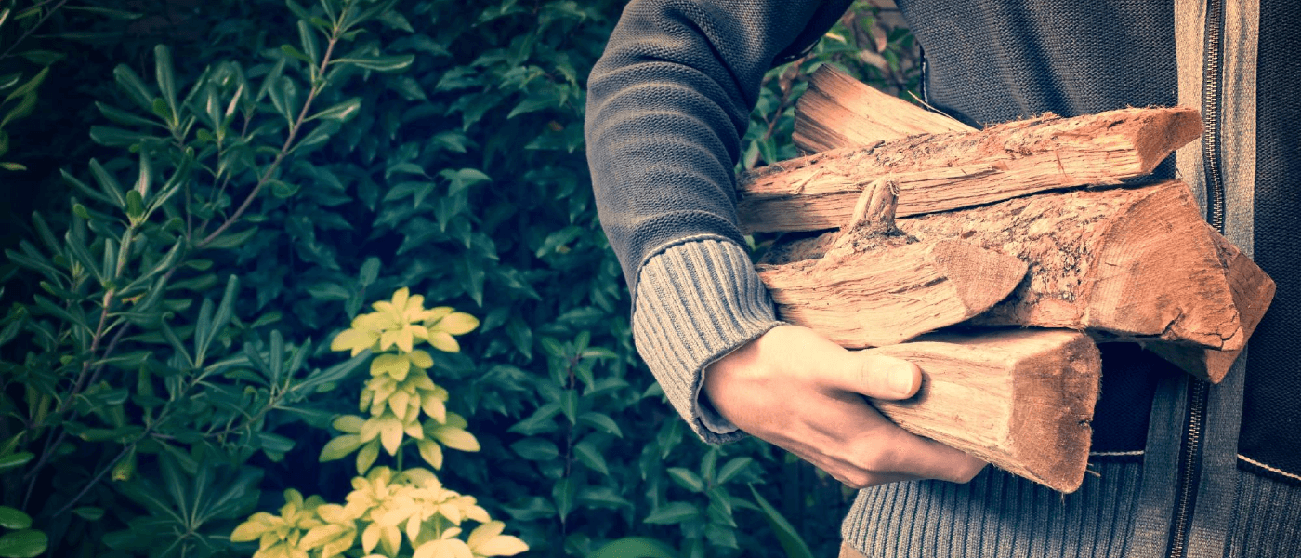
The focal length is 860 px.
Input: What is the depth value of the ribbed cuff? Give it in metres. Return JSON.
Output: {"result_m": 0.511}
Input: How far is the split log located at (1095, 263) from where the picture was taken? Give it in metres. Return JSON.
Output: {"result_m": 0.440}
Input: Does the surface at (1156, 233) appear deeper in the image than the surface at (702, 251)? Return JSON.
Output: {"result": false}
